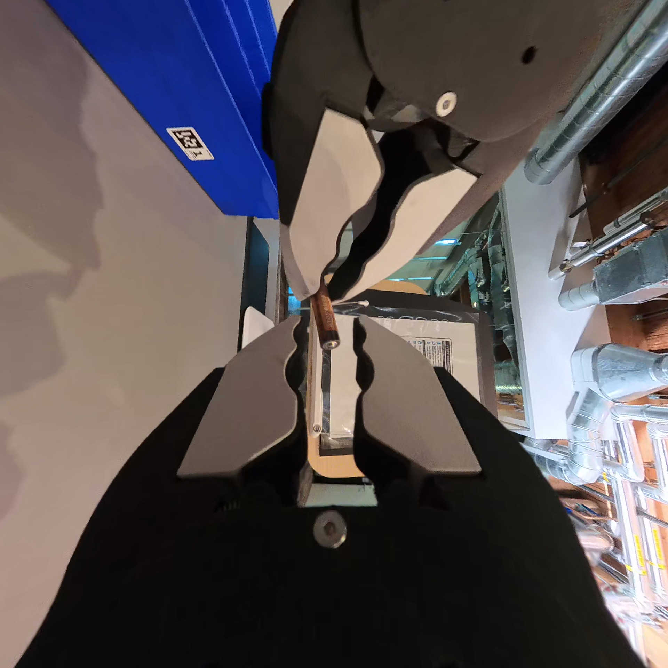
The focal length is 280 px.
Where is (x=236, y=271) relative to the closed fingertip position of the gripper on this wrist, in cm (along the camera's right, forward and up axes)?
(-16.2, 32.4, 9.8)

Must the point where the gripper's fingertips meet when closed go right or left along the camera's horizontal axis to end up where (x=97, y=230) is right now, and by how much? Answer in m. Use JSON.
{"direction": "left", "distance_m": 0.189}

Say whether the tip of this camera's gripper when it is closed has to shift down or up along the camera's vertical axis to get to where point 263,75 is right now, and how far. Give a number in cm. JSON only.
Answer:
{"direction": "up", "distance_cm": 36.8}

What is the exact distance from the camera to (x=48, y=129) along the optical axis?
0.627 ft

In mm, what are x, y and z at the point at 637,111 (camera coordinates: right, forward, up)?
(2720, 2512, 1997)

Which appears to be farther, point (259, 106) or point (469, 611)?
point (259, 106)

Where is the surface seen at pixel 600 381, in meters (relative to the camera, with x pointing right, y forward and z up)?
(2.123, 2.234, -0.379)

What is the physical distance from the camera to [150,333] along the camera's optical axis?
0.28 meters

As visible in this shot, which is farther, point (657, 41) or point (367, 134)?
point (657, 41)

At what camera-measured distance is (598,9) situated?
7.2 centimetres

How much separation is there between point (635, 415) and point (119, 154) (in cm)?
296.1

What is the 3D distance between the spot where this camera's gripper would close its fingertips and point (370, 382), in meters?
0.06

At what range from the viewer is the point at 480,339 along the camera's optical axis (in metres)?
0.59

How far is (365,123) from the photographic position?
0.287ft

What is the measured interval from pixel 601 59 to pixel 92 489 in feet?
13.51

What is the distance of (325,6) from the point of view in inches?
2.54

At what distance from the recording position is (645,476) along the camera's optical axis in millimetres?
2341

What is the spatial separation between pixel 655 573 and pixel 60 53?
12.303 ft

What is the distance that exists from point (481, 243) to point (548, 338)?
2.14 meters

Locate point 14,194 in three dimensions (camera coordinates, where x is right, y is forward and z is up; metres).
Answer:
(-0.196, 0.172, 0.086)

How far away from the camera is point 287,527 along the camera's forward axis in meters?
0.05

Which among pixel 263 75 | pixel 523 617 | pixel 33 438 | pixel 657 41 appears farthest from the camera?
pixel 657 41

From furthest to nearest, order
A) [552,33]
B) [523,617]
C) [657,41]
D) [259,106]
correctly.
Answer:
[657,41], [259,106], [552,33], [523,617]

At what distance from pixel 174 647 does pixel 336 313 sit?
17.91 inches

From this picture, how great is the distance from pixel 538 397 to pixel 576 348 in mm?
589

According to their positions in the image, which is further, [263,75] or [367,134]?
[263,75]

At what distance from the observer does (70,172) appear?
206 millimetres
